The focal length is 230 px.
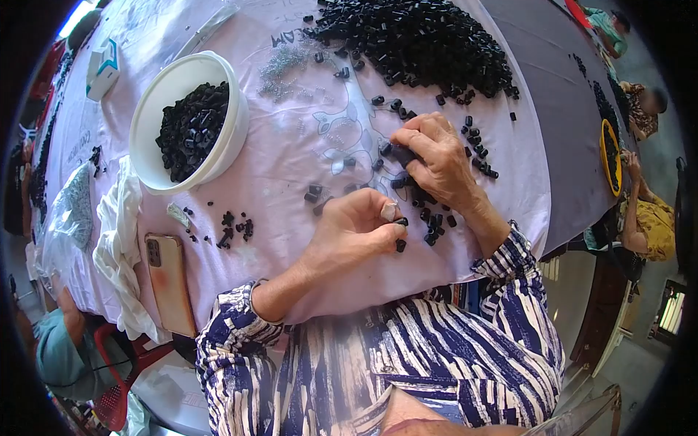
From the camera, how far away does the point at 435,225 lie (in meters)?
0.28

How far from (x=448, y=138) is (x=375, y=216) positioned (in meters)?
0.12

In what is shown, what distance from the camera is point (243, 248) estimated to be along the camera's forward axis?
262 millimetres

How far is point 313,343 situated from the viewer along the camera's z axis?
0.27m

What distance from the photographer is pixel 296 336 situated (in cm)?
31.0

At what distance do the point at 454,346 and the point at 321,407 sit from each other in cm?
16.6

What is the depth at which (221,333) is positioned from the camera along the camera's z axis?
0.21m

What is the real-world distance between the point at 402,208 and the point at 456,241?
0.10 meters

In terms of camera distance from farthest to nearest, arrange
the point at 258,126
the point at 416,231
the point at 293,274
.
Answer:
the point at 416,231 > the point at 258,126 > the point at 293,274

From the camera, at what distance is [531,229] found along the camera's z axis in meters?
0.30

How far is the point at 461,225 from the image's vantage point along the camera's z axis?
288 millimetres

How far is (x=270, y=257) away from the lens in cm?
26.5

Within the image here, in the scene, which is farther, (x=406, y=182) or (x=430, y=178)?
(x=406, y=182)

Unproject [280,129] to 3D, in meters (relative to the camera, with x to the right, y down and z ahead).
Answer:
(-0.082, -0.108, 0.249)

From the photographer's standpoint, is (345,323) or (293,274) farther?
(345,323)

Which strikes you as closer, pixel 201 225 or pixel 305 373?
pixel 305 373

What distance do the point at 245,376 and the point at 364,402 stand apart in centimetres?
13.8

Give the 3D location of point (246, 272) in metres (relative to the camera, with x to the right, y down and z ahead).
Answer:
(-0.132, 0.070, 0.264)

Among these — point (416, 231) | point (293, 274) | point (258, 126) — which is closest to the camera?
point (293, 274)

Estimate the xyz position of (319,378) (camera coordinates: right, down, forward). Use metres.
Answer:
(-0.033, 0.182, 0.207)

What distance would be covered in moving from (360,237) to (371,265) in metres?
0.09

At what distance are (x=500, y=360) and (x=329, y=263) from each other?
8.64 inches

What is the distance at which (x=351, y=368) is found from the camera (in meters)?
0.21
